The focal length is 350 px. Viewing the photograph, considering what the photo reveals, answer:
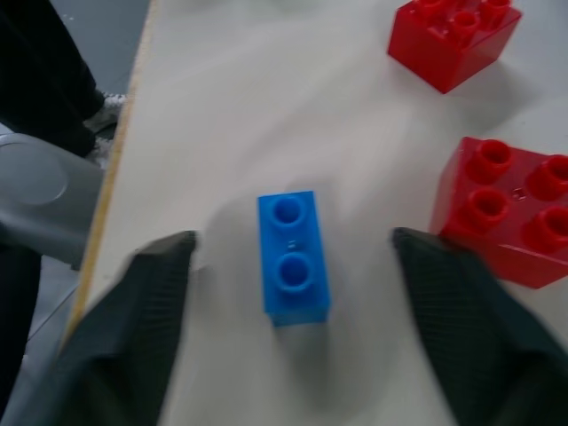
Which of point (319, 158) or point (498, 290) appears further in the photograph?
point (319, 158)

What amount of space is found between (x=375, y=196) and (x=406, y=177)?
13 millimetres

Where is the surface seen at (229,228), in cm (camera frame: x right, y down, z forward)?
(-1.6, 0.6, 11.4)

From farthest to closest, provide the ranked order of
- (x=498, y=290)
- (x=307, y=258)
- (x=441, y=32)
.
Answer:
(x=441, y=32)
(x=307, y=258)
(x=498, y=290)

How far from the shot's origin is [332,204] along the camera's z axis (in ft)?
0.38

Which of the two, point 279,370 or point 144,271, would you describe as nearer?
point 144,271

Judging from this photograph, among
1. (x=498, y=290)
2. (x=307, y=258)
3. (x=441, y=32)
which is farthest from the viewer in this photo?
(x=441, y=32)

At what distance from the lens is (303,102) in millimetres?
137

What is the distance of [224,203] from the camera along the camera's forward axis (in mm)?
119

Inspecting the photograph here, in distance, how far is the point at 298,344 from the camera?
0.316 ft

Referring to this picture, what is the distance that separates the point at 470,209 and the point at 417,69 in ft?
0.25

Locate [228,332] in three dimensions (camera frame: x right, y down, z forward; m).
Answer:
(-0.014, 0.034, 0.099)

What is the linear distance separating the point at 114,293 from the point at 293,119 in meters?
0.09

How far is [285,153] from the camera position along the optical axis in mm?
127

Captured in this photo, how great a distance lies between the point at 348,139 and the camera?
0.13 meters

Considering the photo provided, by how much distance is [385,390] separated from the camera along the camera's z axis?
0.09 meters

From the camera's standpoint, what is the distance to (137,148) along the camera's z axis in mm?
129

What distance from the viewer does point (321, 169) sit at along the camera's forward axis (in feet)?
0.40

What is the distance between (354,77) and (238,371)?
11.7 cm

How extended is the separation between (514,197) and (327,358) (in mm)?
65

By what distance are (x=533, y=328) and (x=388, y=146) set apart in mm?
78

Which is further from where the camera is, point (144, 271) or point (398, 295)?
point (398, 295)

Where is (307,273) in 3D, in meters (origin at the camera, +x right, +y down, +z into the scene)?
(0.007, 0.015, 0.086)
